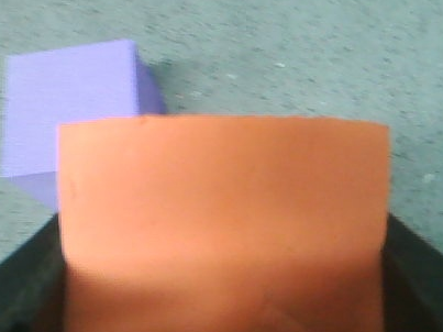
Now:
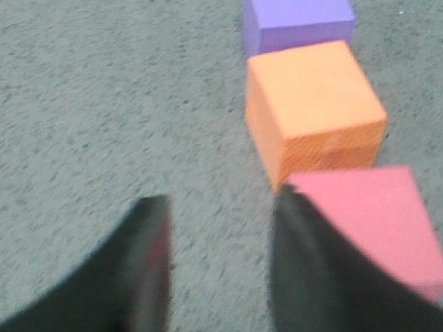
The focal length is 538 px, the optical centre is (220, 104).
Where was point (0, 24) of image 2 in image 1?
out of view
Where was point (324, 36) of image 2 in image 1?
hidden
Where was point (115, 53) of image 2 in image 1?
out of view
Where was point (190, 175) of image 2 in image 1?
out of view
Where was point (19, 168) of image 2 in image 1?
out of view
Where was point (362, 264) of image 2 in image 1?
on the gripper
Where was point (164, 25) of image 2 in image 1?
out of view
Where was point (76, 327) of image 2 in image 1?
on the gripper
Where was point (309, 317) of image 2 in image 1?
on the gripper
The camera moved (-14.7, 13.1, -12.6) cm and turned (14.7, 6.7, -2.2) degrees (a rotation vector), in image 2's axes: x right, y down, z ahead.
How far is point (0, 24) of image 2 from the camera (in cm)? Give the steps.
In image 1: out of view, so can't triangulate
Estimated depth ≈ 42.3 cm
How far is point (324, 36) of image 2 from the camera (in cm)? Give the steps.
In image 1: hidden, so can't triangulate
Estimated depth ≈ 34.2 cm
